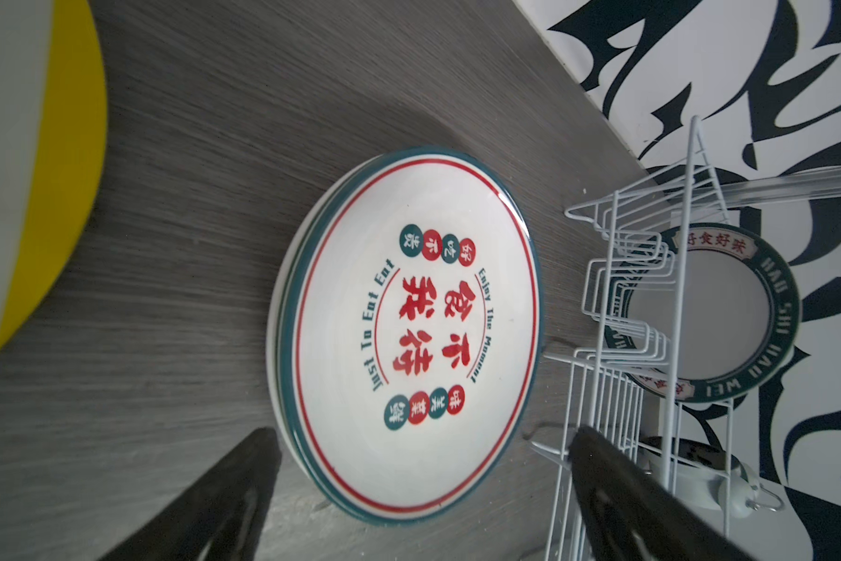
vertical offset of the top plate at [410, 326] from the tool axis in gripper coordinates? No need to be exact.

0.03 metres down.

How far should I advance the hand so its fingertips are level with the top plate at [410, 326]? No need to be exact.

Approx. 0.09 metres.

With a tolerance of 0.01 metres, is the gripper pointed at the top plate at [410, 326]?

nope

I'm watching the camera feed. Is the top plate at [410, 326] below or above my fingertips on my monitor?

Above.

